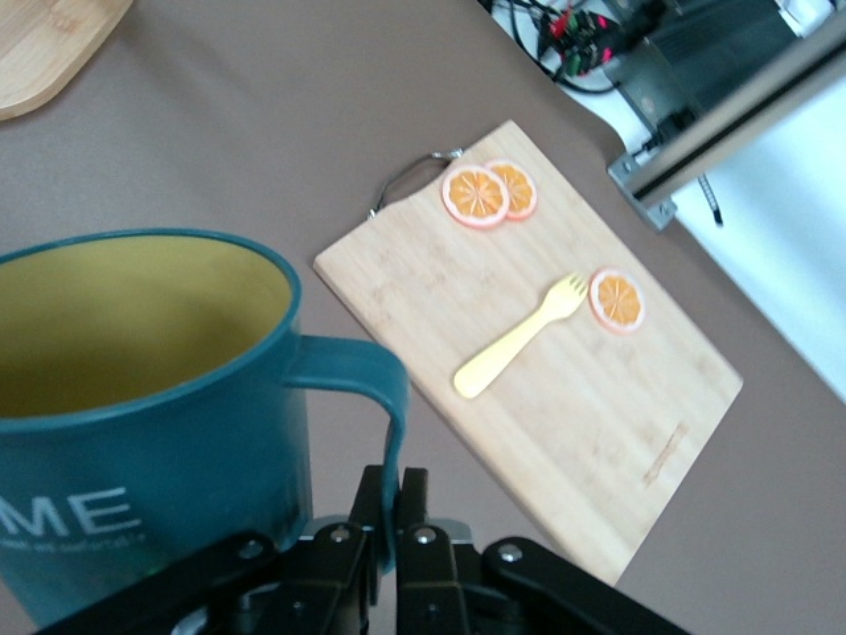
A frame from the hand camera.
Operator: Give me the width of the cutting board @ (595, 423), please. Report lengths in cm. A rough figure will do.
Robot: About 32 cm
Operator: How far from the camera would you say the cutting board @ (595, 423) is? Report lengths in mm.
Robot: About 411 mm
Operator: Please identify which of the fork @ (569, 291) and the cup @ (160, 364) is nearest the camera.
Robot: The cup
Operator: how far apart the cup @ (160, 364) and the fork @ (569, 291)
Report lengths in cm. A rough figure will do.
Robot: About 34 cm
